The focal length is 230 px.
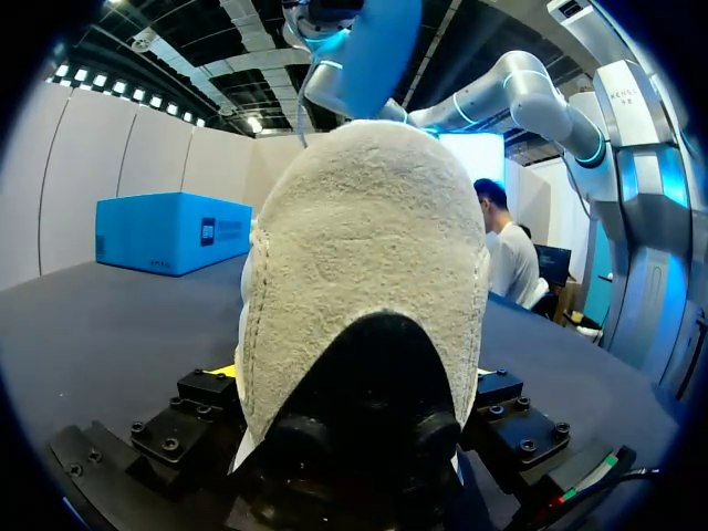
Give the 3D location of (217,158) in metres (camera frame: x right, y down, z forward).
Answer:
(-1.506, -1.256, 2.088)

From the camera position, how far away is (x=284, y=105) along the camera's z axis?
416.9 cm

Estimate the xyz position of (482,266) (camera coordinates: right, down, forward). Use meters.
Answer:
(0.038, -0.001, 0.060)

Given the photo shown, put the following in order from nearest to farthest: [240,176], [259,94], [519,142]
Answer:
[240,176]
[519,142]
[259,94]

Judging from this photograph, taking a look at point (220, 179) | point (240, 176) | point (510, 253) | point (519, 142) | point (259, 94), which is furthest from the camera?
point (259, 94)

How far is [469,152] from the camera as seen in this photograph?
5.078 feet

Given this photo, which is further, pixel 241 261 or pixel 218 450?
pixel 241 261

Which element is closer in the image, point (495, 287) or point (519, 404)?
point (519, 404)

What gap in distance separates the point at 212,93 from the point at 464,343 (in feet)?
19.939

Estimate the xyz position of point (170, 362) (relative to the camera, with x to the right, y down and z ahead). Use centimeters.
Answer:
(-12.8, 6.5, 11.9)

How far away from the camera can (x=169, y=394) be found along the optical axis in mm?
91

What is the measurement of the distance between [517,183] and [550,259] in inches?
35.76

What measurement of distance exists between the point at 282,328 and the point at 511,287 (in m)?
0.989

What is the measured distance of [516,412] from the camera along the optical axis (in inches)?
2.01

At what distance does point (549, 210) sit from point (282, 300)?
11.014 feet

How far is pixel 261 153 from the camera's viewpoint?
239.0 cm

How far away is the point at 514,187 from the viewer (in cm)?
197.8

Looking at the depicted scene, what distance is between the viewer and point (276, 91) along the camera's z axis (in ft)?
11.897

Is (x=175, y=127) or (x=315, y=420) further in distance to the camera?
(x=175, y=127)

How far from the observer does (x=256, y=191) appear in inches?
97.79

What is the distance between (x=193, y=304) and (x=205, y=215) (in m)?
0.233

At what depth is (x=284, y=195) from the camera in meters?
0.059

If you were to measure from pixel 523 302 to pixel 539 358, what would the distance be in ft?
2.636
